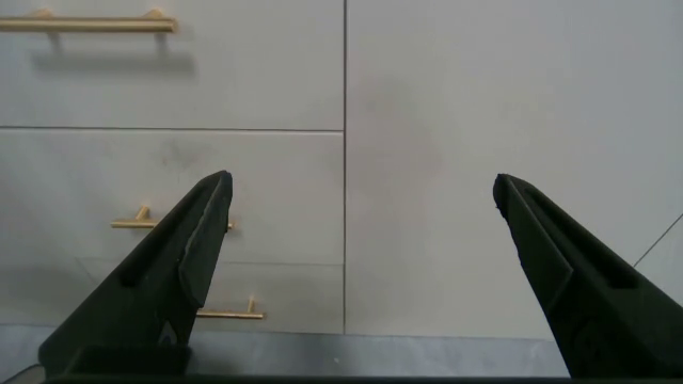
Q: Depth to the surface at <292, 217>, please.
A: Roughly 43.5cm
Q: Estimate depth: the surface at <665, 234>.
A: Roughly 46.2cm
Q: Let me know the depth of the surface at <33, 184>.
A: Roughly 39.6cm
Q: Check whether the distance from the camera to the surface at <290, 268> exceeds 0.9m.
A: Nope
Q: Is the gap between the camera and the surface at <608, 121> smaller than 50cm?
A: Yep
